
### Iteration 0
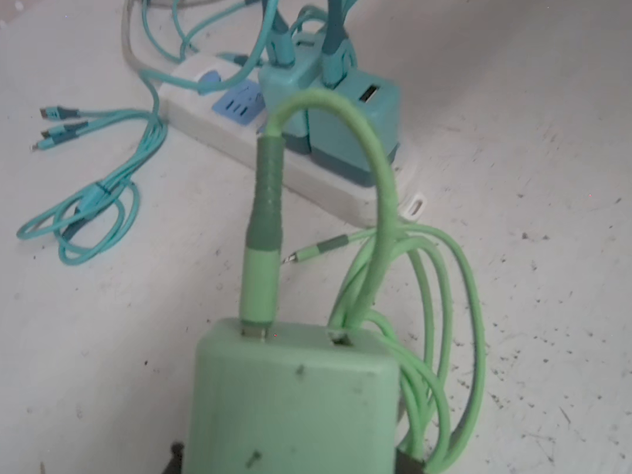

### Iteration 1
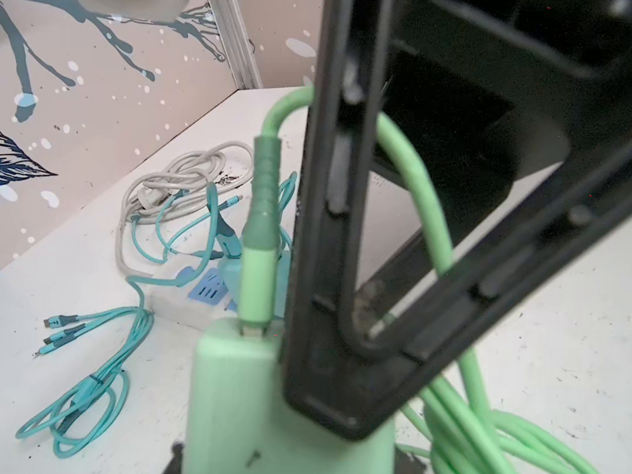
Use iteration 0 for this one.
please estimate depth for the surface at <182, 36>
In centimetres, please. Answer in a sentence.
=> The z-distance from the camera to the surface at <182, 36> is 35.4 centimeters.
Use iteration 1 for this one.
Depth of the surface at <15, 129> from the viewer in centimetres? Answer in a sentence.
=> The surface at <15, 129> lies at roughly 52.0 centimeters from the camera.
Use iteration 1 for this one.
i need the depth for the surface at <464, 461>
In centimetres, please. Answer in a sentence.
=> The surface at <464, 461> appears at a camera distance of 7.7 centimeters.
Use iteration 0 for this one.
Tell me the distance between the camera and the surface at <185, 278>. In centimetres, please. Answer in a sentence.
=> The range from the camera to the surface at <185, 278> is 23.3 centimeters.
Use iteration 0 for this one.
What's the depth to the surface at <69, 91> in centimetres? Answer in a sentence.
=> The distance between the lens and the surface at <69, 91> is 33.9 centimeters.
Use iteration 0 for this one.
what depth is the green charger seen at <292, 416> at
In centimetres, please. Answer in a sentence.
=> The depth of the green charger seen at <292, 416> is 7.2 centimeters.
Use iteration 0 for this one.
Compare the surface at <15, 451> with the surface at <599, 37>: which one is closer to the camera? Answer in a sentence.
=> Between the surface at <599, 37> and the surface at <15, 451>, the nearer to the camera turns out to be the surface at <15, 451>.
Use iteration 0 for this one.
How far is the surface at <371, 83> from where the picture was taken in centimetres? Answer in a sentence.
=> Measured from the camera, the surface at <371, 83> is 18.8 centimeters away.
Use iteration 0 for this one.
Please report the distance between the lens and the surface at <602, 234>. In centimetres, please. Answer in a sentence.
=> The estimated depth of the surface at <602, 234> from the camera is 22.0 centimeters.
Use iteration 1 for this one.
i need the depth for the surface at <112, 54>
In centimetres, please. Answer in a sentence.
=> The estimated depth of the surface at <112, 54> from the camera is 62.0 centimeters.
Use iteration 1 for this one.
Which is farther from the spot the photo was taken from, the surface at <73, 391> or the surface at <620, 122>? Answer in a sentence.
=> Given the surface at <73, 391> and the surface at <620, 122>, the farther one from the lens is the surface at <73, 391>.
